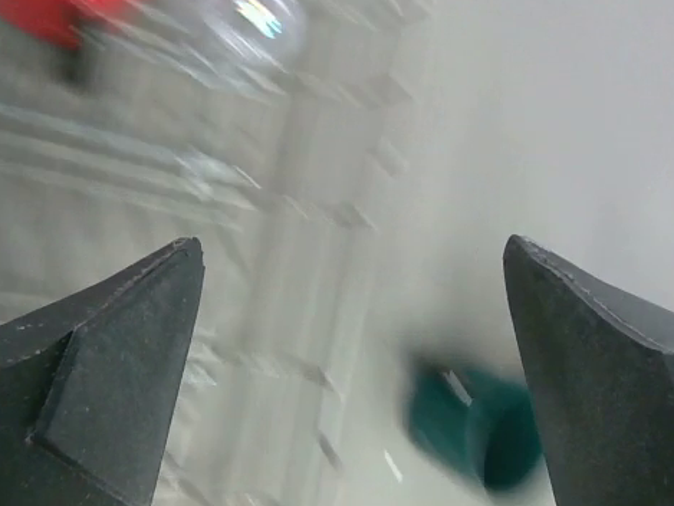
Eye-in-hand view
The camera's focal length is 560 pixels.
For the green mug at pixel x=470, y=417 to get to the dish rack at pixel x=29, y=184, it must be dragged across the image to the left.
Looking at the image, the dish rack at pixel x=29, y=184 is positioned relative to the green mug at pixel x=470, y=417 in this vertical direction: up.
